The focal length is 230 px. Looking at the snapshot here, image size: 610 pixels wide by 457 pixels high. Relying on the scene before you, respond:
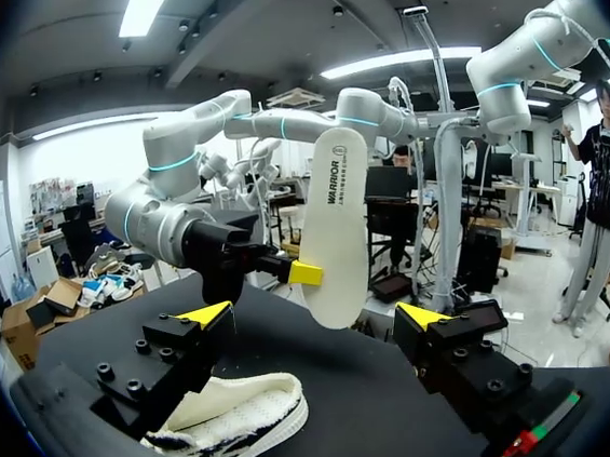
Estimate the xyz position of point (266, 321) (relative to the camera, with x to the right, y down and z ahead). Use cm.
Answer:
(-7.8, 18.2, 41.8)

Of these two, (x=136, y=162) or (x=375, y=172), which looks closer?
(x=375, y=172)

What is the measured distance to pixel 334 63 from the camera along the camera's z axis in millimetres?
3835

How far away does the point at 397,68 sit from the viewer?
3.418m

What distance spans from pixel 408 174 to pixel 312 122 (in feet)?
3.444

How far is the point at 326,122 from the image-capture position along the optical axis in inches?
22.02

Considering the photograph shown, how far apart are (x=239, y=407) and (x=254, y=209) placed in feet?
6.205

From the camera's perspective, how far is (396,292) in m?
1.148

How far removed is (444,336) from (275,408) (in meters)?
0.257

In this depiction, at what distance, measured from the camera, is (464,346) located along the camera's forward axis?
0.059m

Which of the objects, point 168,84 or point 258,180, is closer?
point 258,180

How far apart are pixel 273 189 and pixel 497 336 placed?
103.13 inches

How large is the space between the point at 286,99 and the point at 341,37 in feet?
7.360

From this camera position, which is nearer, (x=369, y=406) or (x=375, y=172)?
(x=369, y=406)

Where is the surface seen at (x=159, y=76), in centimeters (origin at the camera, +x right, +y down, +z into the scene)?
(-292.8, -297.1, 305.2)

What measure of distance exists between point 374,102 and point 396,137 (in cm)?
26.7

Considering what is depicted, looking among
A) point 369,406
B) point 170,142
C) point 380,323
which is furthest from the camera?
point 380,323

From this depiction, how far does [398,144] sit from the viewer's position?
834mm

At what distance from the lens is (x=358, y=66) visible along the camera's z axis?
108.16 inches

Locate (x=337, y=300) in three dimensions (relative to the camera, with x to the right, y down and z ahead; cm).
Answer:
(3.8, 8.7, 26.2)

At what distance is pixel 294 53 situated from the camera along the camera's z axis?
3.436 m

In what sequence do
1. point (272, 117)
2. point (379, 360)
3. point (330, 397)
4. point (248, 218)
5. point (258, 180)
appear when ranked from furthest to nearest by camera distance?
point (258, 180)
point (248, 218)
point (272, 117)
point (379, 360)
point (330, 397)

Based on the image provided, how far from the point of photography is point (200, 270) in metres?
0.275
